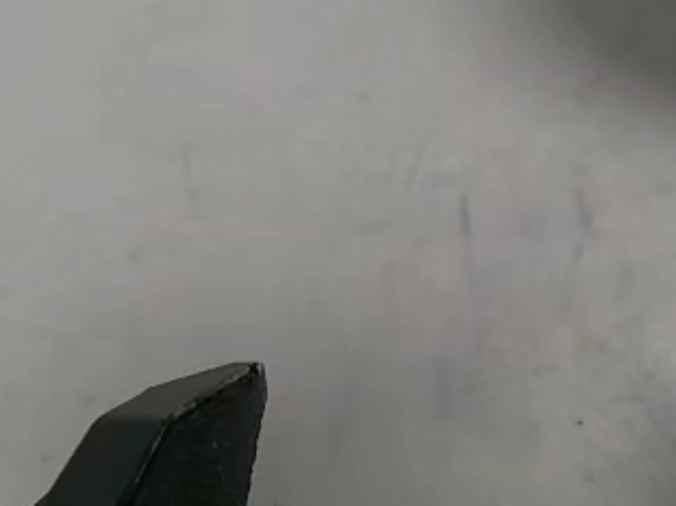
**Measure the spot at (396, 287) to the spot at (381, 44), straight line. Give it in centimeters. Roughly is fine. Write numbers in words.**
six centimetres

**I'd like to know which is nearer the camera: the spot at (381, 44) or the spot at (516, 444).**
the spot at (516, 444)

**Which is more close to camera, the spot at (279, 11) or the spot at (396, 287)?**
the spot at (396, 287)

